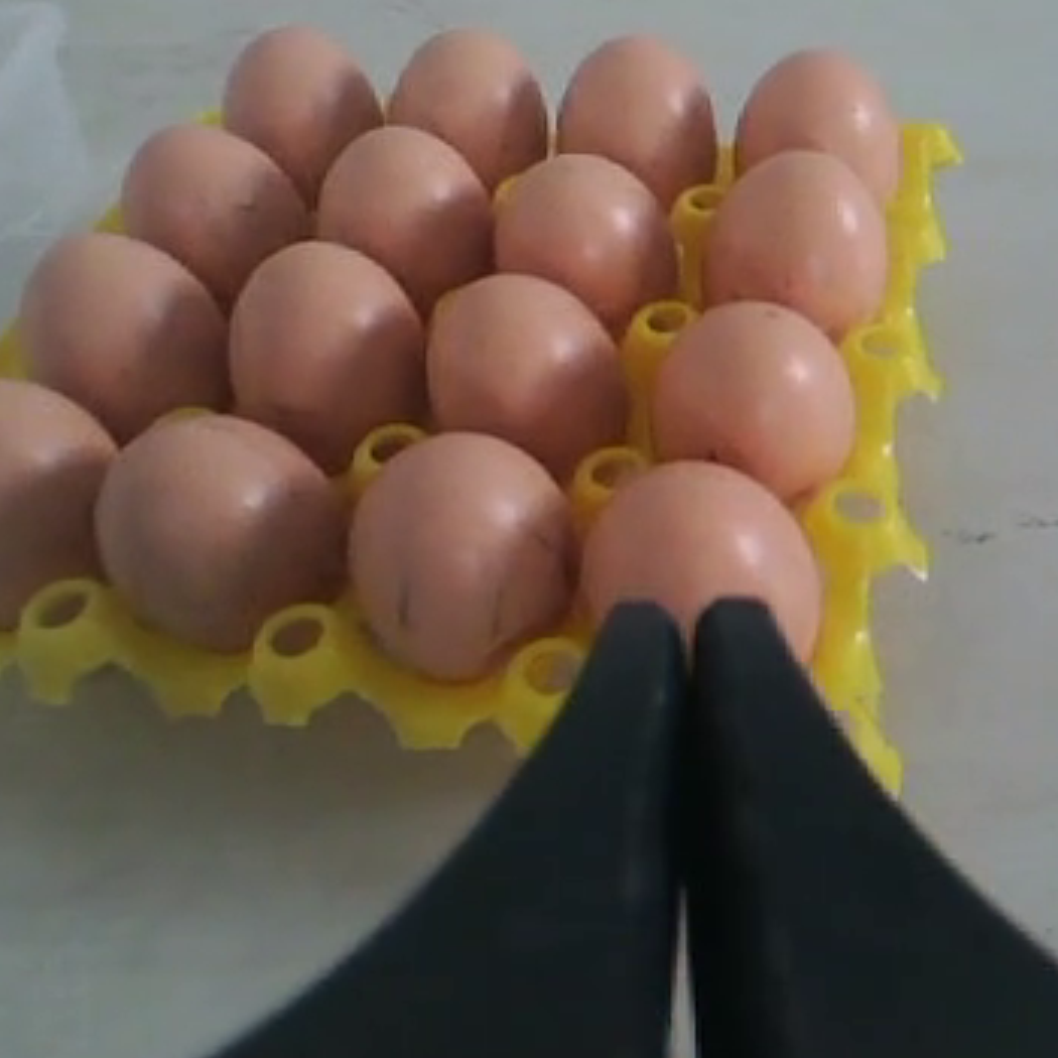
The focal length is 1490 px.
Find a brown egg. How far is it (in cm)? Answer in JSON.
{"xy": [457, 539], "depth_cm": 27.0}
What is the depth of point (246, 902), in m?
0.290
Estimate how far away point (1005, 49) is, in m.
0.521
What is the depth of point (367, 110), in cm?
41.3
